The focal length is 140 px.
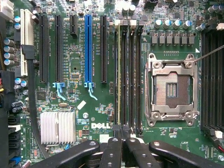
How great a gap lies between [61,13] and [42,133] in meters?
0.17

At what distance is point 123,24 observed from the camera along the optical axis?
173mm

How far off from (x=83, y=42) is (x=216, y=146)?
0.23m

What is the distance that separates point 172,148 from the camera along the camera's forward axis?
96mm

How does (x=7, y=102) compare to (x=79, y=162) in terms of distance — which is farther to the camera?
(x=7, y=102)

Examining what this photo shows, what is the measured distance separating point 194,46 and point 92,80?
153mm

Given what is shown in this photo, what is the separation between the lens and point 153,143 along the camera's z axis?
0.335ft

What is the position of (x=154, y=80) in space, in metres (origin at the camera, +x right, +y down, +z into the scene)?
(0.059, -0.008, 0.191)

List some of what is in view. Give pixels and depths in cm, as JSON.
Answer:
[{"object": "silver processor socket", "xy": [171, 89], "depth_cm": 19.2}, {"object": "thin green circuit-board ram", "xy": [119, 69], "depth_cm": 18.8}, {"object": "green motherboard", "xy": [87, 105], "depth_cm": 19.3}]

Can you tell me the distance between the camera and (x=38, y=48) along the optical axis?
0.19 m

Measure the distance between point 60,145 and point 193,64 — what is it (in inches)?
8.60

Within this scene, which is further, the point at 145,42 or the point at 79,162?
the point at 145,42

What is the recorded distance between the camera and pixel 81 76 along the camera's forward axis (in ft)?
0.63

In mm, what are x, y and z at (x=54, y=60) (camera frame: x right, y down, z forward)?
(-80, -36, 191)

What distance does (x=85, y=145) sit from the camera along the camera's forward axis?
99mm

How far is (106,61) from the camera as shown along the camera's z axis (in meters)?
0.19

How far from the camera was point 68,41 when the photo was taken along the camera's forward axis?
19.1 cm
